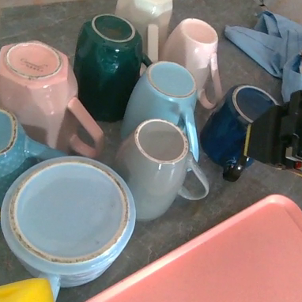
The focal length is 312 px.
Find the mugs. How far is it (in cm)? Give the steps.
Pixel: (159, 165)
Edges: (126, 178), (190, 155)
Size in pixels = sqrt((190 - 126)^2 + (178 - 155)^2) = 68 px
Physical size ≈ 6.4 cm
Depth = focal length * physical size / size in pixels = 312 * 6.4 / 68 = 29.4 cm
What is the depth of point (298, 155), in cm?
25.8
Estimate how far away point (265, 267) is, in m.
0.370
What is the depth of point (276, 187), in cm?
44.7
